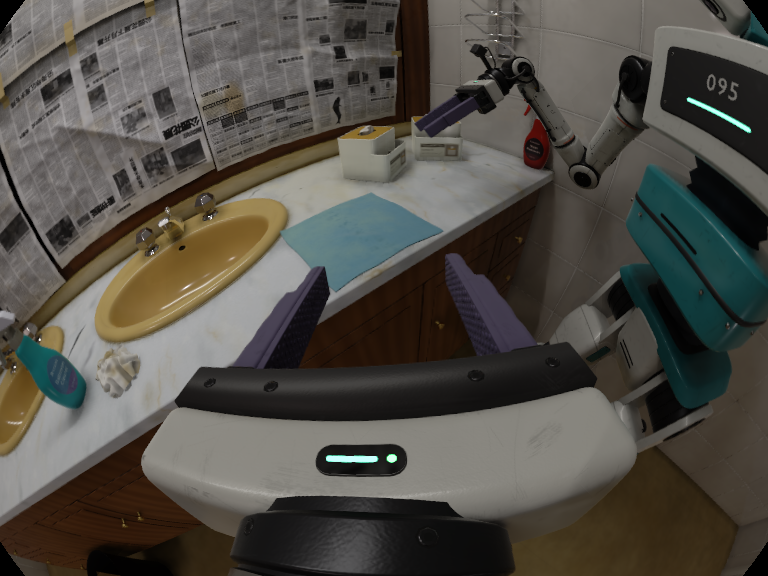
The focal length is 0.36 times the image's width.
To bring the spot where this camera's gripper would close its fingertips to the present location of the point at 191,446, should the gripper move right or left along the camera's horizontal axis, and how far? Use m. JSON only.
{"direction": "left", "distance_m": 0.051}

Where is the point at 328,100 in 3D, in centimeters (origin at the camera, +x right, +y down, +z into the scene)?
(-17.2, -58.1, 71.2)

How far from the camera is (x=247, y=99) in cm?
56.4

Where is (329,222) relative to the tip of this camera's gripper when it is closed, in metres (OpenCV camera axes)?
(-0.112, -0.122, 0.335)

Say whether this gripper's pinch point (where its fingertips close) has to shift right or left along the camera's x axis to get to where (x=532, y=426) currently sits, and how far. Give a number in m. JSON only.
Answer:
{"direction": "right", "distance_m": 0.031}

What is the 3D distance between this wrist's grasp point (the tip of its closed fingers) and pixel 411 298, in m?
0.413

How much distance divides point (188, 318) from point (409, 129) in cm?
100.0

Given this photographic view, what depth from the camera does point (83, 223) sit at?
40.8 centimetres

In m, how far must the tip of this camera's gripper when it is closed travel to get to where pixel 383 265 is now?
0.236

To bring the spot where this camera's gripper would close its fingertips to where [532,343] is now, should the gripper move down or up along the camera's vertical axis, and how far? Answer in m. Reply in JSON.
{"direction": "down", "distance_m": 0.031}

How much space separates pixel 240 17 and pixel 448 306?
3.273 ft

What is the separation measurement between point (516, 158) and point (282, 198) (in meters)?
0.757

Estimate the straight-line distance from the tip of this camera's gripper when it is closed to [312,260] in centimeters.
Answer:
28.2

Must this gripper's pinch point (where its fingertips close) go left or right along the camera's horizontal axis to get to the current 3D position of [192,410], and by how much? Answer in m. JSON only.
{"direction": "left", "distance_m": 0.059}

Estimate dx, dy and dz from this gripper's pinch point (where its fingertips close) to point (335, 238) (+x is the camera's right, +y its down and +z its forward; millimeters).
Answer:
(-91, -81, 292)

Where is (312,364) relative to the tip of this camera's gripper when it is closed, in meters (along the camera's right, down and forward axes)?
(-0.139, 0.158, 0.301)

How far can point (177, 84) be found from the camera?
415 millimetres

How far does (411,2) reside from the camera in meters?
0.614

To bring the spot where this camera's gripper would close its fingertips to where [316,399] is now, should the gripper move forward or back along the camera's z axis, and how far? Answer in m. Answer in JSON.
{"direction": "back", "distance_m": 0.140}

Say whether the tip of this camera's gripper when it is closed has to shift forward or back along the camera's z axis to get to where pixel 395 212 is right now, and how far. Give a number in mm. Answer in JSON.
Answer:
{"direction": "forward", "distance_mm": 346}
